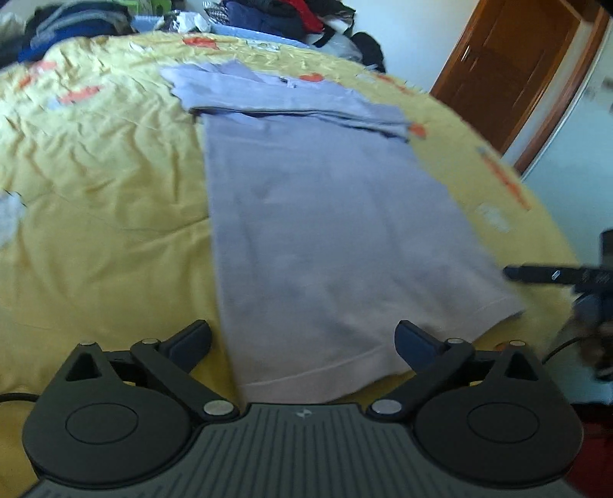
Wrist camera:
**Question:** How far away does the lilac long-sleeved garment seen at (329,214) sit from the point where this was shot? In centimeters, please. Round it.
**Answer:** Close to 23 centimetres.

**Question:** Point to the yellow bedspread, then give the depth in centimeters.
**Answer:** (103,199), 17 centimetres

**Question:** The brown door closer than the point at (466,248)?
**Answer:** no

